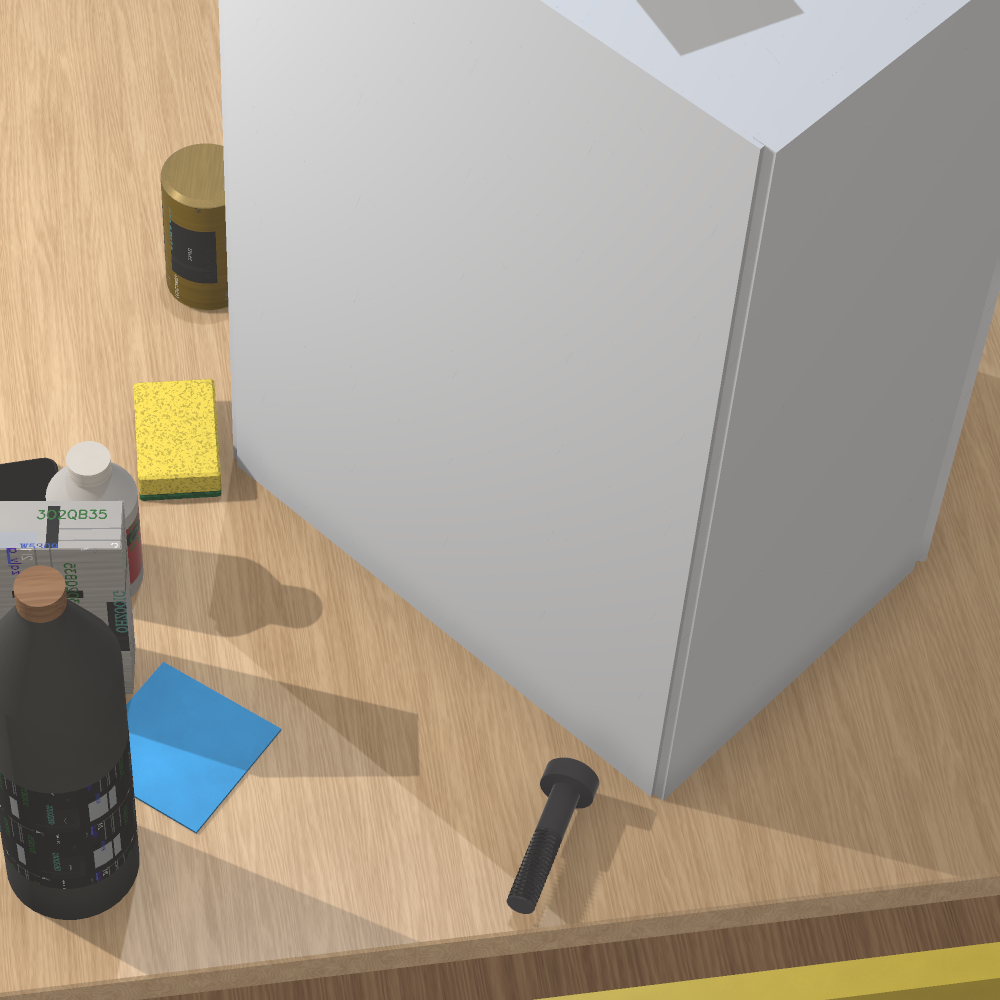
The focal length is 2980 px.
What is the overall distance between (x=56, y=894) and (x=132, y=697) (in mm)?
181

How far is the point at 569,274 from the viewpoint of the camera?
5.678 ft

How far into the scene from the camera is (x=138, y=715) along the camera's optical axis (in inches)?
80.66

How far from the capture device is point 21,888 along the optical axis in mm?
1941

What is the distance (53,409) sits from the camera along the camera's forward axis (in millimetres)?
2214

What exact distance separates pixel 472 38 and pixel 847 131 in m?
0.222

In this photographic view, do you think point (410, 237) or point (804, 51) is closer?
point (804, 51)

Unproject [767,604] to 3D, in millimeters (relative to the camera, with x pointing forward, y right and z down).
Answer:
(1954, 176, 69)

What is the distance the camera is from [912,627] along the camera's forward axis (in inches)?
83.88

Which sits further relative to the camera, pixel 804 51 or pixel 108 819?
pixel 108 819

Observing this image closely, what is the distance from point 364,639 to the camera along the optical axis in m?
2.100

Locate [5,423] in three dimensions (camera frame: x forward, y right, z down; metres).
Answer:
(2.203, -0.366, -0.057)

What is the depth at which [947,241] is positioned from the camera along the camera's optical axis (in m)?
1.809

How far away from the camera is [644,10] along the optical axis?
1.597 m

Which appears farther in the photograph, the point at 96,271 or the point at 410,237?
the point at 96,271

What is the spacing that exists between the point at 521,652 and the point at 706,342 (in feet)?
1.413

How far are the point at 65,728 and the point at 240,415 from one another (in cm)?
42.0
